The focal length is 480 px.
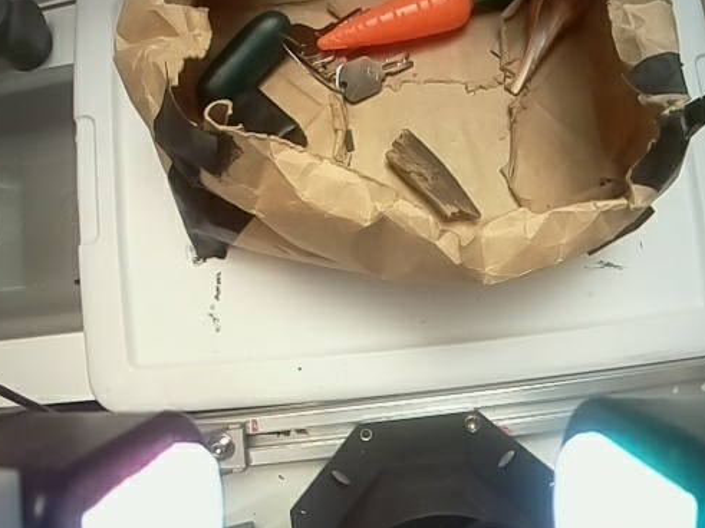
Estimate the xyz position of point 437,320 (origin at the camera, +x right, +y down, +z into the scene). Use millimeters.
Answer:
(51, 34, 284)

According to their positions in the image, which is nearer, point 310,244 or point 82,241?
point 310,244

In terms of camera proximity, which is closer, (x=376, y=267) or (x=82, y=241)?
(x=376, y=267)

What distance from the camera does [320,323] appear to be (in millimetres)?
288

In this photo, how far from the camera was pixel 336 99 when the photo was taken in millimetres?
297

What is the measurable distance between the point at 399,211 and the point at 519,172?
0.493ft

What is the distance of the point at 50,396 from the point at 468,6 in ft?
1.16

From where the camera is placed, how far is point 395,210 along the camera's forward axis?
16.9cm

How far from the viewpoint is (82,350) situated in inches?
11.67

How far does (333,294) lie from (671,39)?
209 mm

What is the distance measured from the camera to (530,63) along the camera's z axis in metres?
0.28

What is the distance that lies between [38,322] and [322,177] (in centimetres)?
23.9

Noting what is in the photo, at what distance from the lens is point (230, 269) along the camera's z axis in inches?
11.57

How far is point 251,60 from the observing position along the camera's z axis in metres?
0.29

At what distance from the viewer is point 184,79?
198 mm

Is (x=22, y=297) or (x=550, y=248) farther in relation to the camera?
(x=22, y=297)

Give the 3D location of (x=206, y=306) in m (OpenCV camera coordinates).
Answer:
(-0.090, 0.026, 0.293)

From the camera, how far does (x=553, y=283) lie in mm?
282

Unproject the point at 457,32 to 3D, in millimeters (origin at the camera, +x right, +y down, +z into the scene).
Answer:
(66, -147, 296)

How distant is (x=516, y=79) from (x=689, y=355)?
0.660 feet
